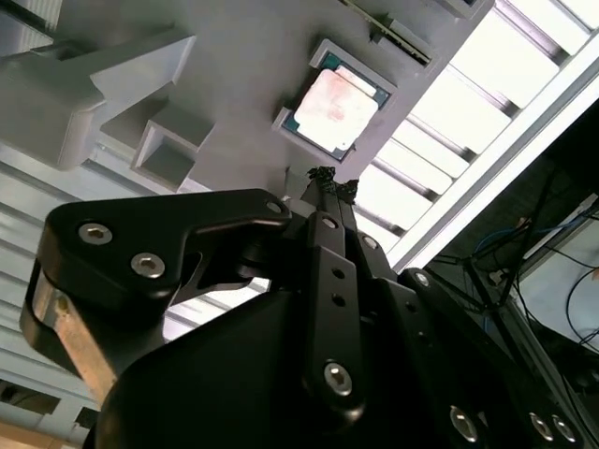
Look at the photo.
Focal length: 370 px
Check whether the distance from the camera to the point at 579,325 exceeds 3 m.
No
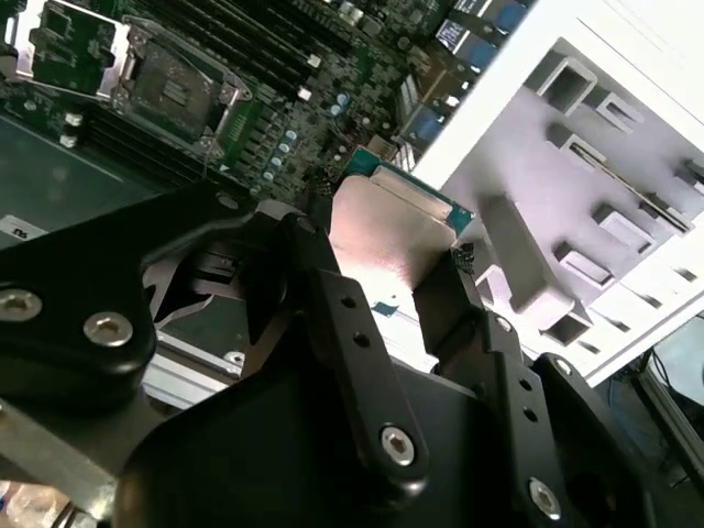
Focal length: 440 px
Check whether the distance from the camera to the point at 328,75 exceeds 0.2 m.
Yes
